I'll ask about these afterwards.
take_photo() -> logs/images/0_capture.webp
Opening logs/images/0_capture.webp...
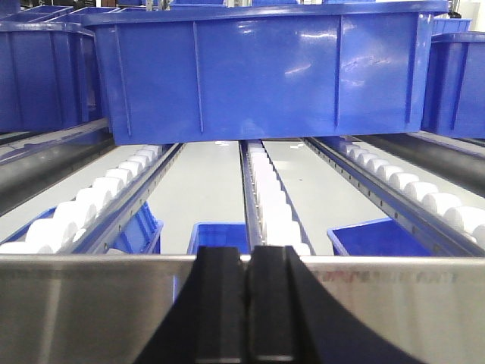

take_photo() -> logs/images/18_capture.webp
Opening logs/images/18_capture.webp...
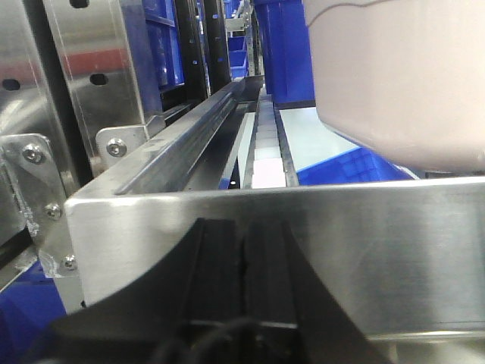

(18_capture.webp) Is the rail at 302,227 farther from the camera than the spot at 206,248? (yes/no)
Yes.

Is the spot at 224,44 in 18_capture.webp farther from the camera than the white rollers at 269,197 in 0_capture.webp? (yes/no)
Yes.

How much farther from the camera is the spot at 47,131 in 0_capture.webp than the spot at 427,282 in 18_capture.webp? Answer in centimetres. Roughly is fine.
49 centimetres.

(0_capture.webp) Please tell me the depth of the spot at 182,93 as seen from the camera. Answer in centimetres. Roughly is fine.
51 centimetres.

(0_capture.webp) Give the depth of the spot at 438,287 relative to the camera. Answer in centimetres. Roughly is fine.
15 centimetres.

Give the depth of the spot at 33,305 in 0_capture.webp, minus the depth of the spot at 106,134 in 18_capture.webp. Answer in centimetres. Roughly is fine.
-12 centimetres.

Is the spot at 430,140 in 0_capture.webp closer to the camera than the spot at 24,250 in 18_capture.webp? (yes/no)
No.

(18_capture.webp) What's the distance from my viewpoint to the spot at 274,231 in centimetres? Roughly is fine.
10 centimetres.

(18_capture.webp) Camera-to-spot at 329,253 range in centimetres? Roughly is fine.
15 centimetres.

